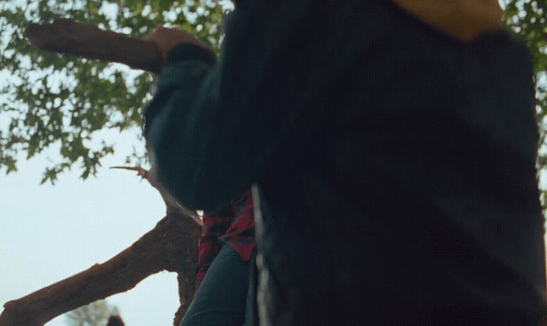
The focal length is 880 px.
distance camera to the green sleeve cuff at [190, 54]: 148.8cm
